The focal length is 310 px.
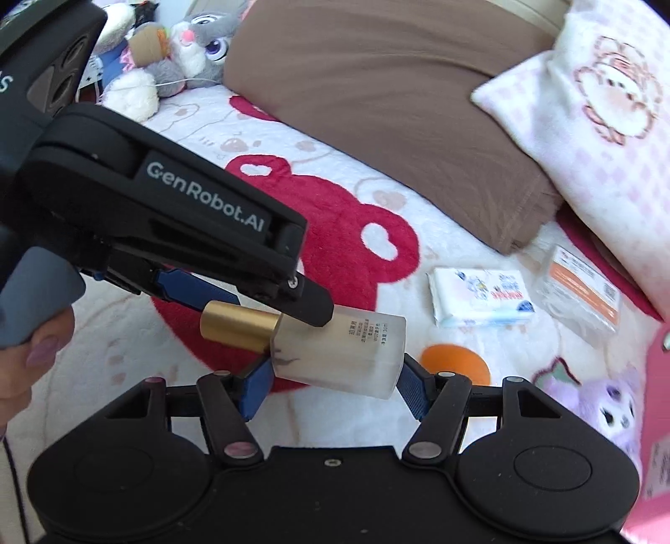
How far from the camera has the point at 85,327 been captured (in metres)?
0.18

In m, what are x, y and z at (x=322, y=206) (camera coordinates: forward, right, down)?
(0.285, -0.010, -0.078)

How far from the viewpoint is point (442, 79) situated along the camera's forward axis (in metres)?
0.27

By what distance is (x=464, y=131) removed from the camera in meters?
0.26

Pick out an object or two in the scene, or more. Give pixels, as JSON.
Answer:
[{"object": "purple plush", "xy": [607, 406]}]

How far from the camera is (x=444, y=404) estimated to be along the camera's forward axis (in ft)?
0.25

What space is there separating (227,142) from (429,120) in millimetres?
264

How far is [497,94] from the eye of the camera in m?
0.23

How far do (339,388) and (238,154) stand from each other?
1.078 ft

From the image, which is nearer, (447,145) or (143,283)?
(143,283)

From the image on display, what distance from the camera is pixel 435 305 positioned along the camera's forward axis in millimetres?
211

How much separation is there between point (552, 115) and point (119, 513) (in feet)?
1.19

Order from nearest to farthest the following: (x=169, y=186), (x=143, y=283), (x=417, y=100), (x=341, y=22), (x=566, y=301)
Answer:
(x=169, y=186), (x=143, y=283), (x=566, y=301), (x=417, y=100), (x=341, y=22)

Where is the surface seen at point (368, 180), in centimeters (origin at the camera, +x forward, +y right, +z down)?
(31.6, 3.8, -11.6)

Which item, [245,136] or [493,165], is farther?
[245,136]

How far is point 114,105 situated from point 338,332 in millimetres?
598

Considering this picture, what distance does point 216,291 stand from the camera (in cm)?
17.9

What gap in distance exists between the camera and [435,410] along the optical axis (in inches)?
2.89
